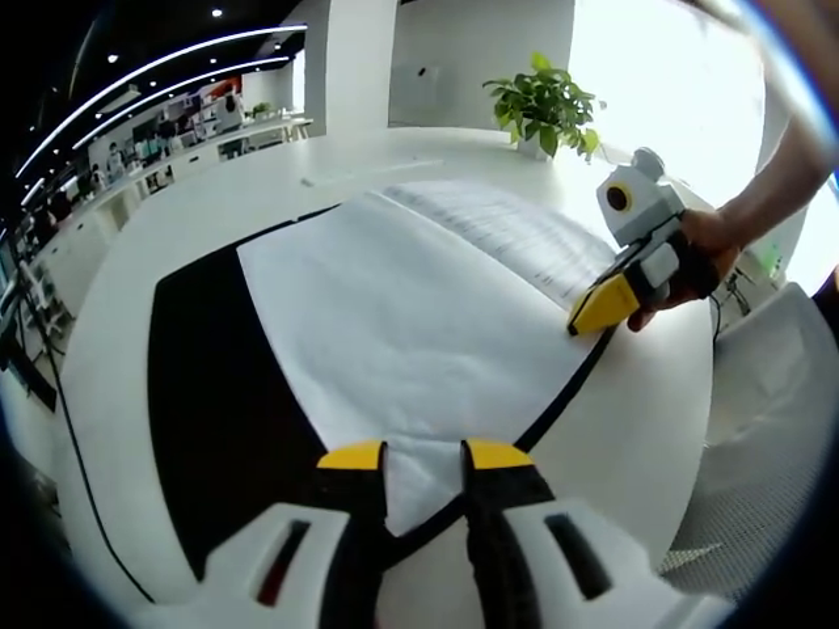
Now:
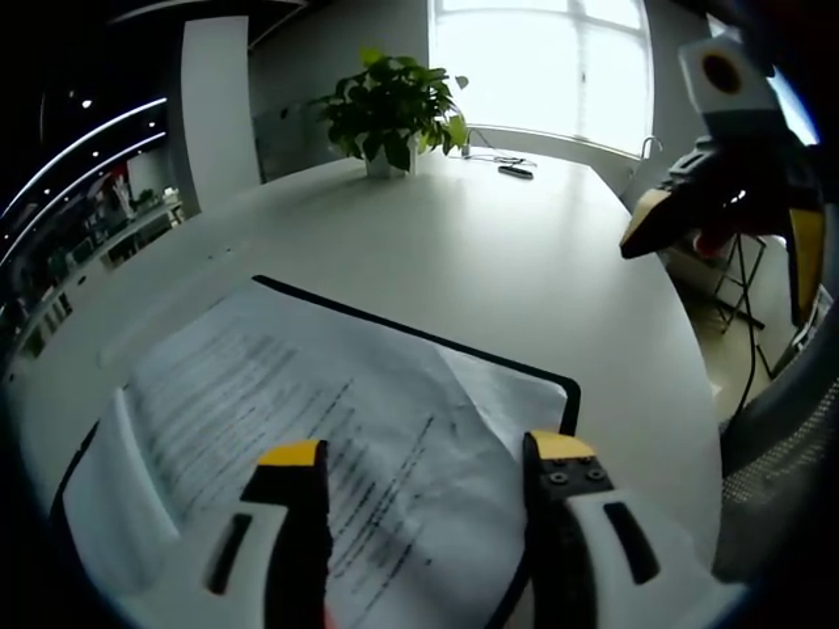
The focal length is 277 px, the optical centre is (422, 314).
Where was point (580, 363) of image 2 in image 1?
hidden
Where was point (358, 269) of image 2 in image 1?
[538, 196]
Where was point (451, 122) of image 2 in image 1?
[587, 133]
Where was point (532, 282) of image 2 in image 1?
hidden
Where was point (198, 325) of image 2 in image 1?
[443, 183]
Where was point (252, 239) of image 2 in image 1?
[446, 159]
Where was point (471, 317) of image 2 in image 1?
[598, 233]
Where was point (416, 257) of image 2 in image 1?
[568, 204]
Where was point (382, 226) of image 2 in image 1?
[543, 183]
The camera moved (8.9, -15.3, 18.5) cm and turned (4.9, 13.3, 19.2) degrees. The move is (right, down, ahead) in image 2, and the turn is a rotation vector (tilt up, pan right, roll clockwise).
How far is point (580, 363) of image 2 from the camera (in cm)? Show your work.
Match in image 1: hidden, so can't triangulate
Depth ≈ 16.2 cm
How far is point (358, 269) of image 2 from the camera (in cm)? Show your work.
Match in image 1: (538, 196)
Lens distortion: too large to triangulate
Depth ≈ 26.4 cm
